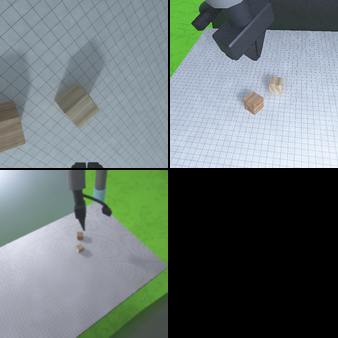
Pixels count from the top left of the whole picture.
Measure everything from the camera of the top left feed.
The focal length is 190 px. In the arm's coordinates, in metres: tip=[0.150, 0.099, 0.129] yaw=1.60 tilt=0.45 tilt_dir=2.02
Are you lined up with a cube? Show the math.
Cube: pixel (77, 105)
Going straight down, the gripper lands at: (37, 90)
Error right in the picture ≈ 0.035 m
Error up in the picture ≈ -0.010 m
Picture right, in the arm's axes = (cos(yaw), sin(yaw)) = (cos(1.60), sin(1.60)) = (-0.029, 1.000)
Picture up, in the arm's axes = (-sin(yaw), cos(yaw)) = (-1.000, -0.029)
Move = error right × picture right + error up × picture up = 0.035 × (-0.029, 1.000) + (-0.010) × (-1.000, -0.029) = (0.009, 0.035) m
Goal = tip + move = (0.150, 0.099) + (0.009, 0.035) = (0.159, 0.134) m
Length of the move = √(0.009² + 0.035²) = 0.036 m
Lined up (within 0.02 m)? 0.036 ≥ 0.02, so no
